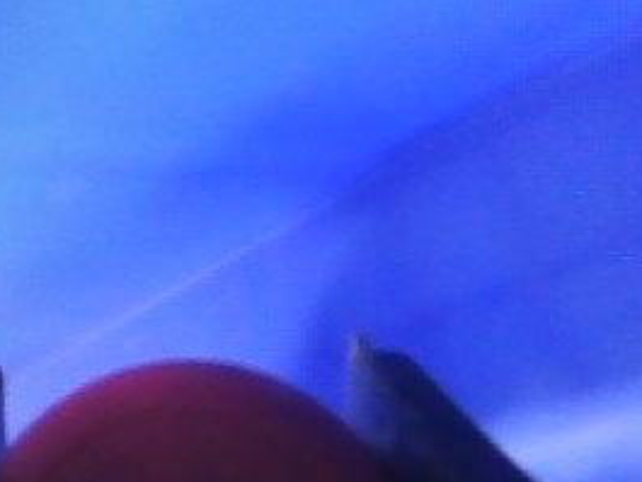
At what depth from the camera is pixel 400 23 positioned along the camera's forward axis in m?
0.143

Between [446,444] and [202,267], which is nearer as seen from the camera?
[446,444]

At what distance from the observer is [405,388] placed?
107 millimetres

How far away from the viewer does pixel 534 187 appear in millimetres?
173

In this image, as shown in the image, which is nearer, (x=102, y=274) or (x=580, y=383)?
(x=580, y=383)

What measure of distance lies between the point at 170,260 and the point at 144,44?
0.087 metres

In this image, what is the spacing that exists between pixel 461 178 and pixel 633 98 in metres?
0.029

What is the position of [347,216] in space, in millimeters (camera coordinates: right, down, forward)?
(4, -4, 199)

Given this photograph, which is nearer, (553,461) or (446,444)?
(446,444)

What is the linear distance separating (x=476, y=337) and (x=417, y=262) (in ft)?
0.049

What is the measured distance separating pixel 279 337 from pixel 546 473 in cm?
5.4

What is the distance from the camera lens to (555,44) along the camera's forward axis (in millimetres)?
163

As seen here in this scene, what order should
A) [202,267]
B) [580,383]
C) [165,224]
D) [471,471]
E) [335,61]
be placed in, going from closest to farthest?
[471,471]
[335,61]
[580,383]
[165,224]
[202,267]

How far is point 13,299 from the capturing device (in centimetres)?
21.1

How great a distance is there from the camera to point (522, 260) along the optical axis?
17.5cm

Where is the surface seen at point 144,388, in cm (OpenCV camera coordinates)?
(-1.4, 1.2, 9.5)

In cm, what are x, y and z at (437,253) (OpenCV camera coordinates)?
(1.7, 0.2, 18.6)

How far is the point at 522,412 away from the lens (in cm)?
17.6

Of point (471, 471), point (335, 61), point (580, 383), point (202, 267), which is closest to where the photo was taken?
point (471, 471)

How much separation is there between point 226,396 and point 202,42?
0.052 m

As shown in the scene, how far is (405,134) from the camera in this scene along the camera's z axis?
0.182m

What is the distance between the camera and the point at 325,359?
0.202 metres
